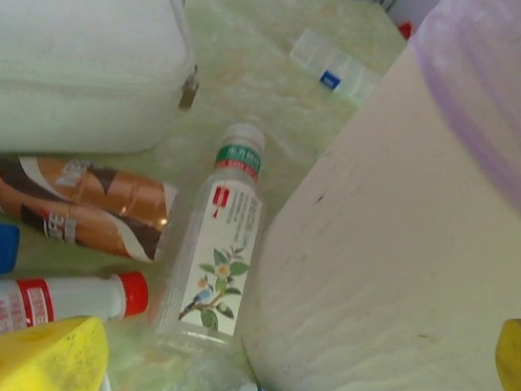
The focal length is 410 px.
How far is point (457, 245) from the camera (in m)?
0.150
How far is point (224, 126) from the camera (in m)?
0.437
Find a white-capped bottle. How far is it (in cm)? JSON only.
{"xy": [202, 295], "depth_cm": 26.8}
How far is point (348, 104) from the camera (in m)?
0.568
